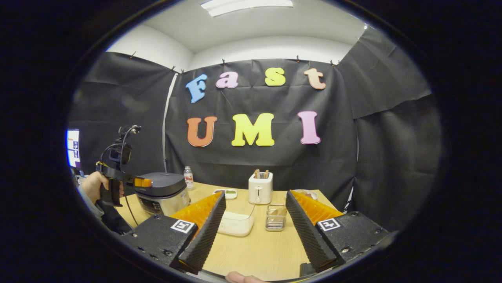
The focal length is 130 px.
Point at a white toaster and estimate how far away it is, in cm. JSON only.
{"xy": [260, 185], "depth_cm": 63.6}
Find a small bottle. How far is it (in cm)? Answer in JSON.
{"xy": [187, 173], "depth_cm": 77.9}
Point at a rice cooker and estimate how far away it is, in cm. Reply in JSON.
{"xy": [164, 199], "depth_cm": 33.6}
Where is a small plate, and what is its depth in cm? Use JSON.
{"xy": [309, 192], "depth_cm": 72.8}
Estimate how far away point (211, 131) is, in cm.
109.3
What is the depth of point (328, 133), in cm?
92.5
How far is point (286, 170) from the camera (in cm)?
97.3
